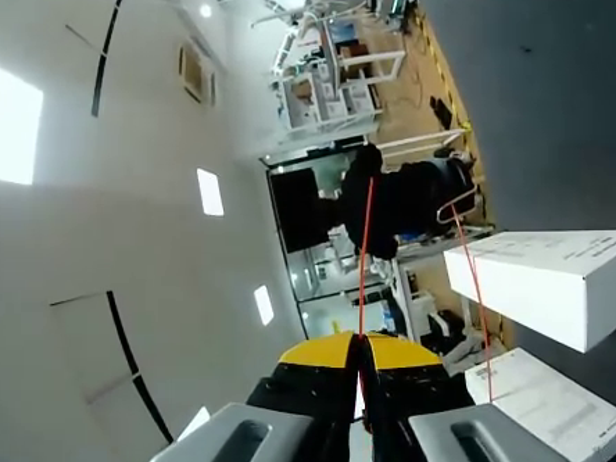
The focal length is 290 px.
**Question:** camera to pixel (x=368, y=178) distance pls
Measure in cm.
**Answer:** 151.7 centimetres.

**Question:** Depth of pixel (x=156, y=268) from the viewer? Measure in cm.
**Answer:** 233.0 centimetres.

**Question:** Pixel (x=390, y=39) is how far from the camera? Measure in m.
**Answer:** 2.681 metres.

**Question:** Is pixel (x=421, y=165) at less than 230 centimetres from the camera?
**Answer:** Yes.

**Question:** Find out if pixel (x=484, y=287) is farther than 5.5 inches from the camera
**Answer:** Yes.

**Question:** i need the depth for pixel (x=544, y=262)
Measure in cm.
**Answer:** 17.7 centimetres.

